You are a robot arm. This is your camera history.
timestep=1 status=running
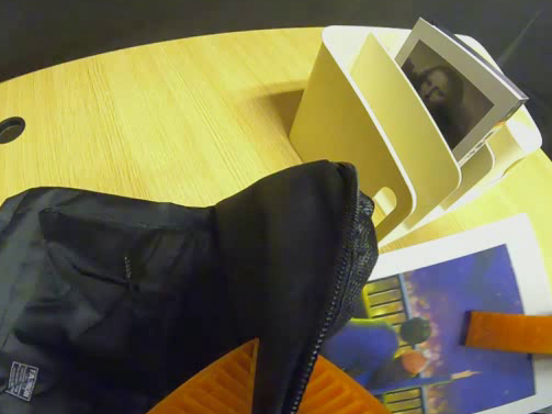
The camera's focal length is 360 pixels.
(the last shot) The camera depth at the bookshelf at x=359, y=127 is 36.3 cm.
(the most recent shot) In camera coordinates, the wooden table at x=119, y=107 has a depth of 48.2 cm.
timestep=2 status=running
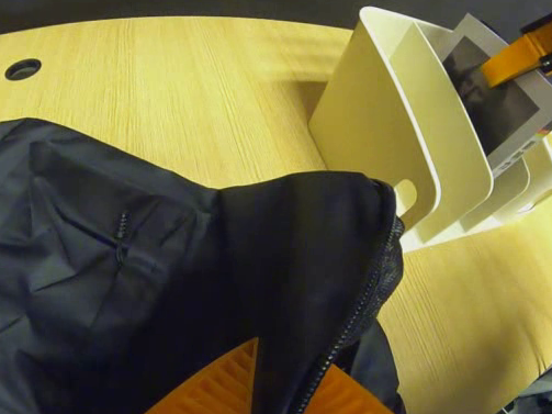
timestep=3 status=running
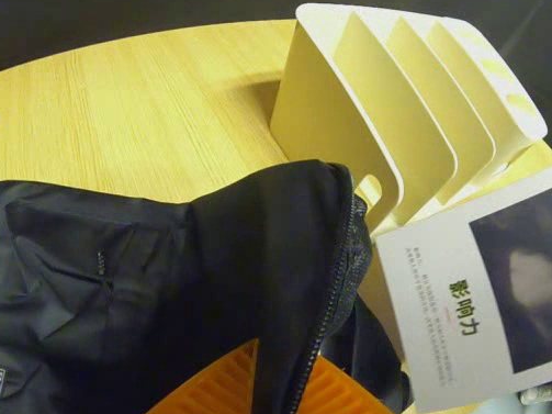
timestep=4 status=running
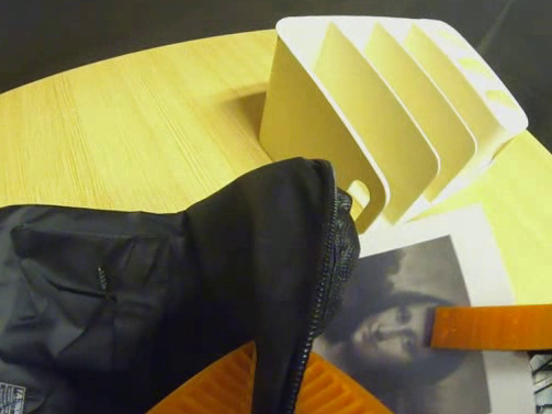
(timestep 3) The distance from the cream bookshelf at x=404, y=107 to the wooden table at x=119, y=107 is 37.7 cm.
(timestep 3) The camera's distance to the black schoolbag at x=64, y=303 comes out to 25.8 cm.
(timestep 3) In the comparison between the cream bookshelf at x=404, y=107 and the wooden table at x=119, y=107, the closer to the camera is the cream bookshelf.
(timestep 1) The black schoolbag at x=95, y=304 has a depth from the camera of 29.6 cm.
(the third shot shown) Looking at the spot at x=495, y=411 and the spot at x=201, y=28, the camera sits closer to the spot at x=201, y=28.
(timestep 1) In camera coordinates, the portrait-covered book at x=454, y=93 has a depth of 37.0 cm.
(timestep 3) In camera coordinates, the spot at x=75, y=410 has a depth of 20.6 cm.
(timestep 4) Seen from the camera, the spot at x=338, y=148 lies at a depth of 34.0 cm.
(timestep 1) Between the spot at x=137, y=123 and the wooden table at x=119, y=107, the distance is 5.3 cm.
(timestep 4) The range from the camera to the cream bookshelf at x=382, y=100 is 37.5 cm.
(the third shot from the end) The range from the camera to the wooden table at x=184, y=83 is 45.4 cm.
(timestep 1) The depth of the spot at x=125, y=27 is 49.4 cm.
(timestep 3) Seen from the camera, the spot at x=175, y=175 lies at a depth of 40.6 cm.
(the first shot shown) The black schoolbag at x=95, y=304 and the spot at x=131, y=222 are 10.3 cm apart.
